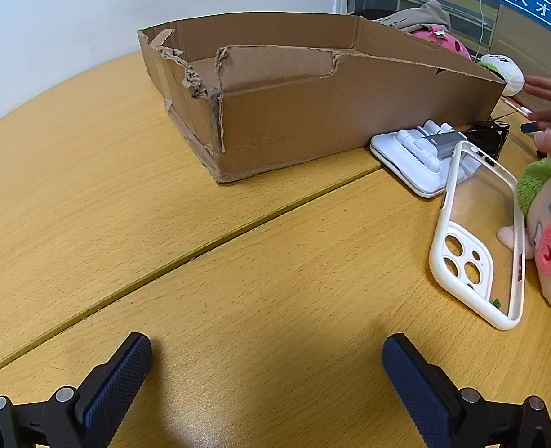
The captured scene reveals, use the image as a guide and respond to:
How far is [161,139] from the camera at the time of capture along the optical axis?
23.2 cm

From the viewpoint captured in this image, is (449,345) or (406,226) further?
(406,226)

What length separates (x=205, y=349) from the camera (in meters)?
0.113

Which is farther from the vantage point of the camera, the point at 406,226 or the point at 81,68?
the point at 81,68

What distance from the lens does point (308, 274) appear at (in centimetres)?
14.1

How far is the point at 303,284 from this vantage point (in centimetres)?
13.7

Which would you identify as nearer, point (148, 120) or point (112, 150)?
point (112, 150)

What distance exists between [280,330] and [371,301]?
1.95 inches

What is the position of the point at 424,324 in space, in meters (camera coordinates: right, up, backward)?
(0.078, -0.050, -0.121)

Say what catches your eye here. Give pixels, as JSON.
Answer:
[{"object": "torn cardboard box", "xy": [299, 98]}, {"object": "clear phone case", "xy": [479, 237]}]

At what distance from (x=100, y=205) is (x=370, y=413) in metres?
0.211

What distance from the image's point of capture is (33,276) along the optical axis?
13.1 cm

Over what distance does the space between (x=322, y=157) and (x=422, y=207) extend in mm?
83

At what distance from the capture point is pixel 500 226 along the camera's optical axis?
17.0 cm

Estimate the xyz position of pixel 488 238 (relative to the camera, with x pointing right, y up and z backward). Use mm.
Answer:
(159, -6, -161)

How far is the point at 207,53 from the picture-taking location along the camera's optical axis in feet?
1.110

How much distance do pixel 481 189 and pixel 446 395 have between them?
0.696ft

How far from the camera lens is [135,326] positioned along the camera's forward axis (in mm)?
118
